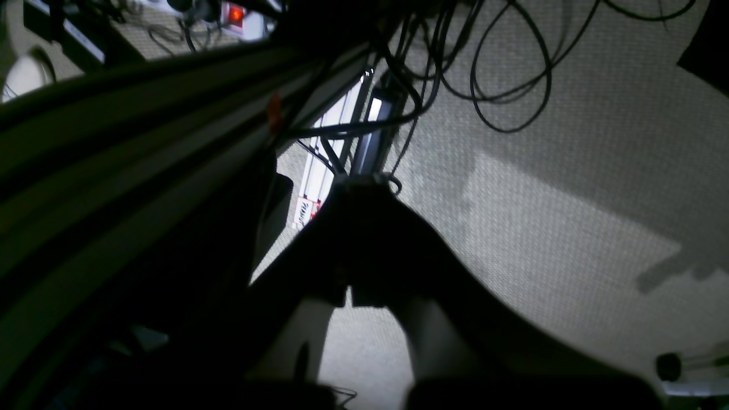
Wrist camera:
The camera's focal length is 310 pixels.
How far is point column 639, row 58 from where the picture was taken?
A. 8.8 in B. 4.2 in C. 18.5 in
C
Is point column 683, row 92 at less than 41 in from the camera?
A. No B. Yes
B
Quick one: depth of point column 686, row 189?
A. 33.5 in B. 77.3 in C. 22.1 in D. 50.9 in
C
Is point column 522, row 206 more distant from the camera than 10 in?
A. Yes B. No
A
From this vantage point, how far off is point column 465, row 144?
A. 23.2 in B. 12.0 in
A
